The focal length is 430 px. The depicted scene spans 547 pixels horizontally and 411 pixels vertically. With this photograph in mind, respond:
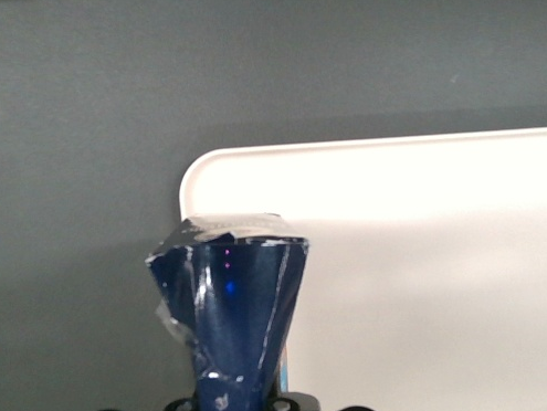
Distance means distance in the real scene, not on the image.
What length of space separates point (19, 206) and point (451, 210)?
285mm

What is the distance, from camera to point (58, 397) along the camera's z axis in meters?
0.278

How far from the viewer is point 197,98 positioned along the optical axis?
27.4 cm

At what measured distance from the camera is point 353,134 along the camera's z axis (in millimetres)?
287

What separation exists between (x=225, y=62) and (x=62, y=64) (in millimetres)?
100

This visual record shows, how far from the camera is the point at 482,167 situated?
0.300 meters

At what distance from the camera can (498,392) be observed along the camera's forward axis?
0.317 metres

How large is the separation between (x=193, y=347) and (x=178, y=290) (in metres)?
0.015

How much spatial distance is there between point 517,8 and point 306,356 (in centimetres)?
27.7

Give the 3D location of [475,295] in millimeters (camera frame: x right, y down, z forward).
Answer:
(148, 66, 309)

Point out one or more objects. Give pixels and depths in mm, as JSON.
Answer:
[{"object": "cream tray", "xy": [488, 278], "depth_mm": 310}, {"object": "navy cookie box", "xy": [229, 314], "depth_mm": 105}]

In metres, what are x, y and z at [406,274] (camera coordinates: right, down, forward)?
(0.093, 0.049, 0.300)

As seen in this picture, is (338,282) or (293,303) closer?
(293,303)

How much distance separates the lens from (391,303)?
30.0 cm

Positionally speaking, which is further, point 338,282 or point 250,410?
point 338,282

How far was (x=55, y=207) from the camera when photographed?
269 millimetres

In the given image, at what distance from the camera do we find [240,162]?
0.279 meters

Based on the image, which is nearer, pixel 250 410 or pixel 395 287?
pixel 250 410
